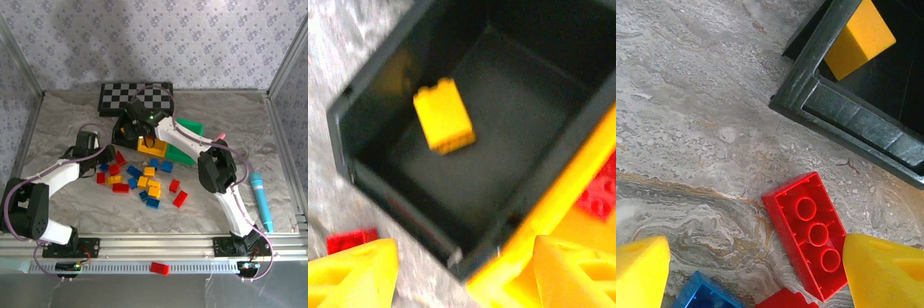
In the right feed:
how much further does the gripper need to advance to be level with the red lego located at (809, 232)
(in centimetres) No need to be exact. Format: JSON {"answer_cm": 4}
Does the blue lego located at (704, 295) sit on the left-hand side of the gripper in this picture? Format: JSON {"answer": true}
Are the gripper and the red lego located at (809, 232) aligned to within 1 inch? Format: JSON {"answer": false}
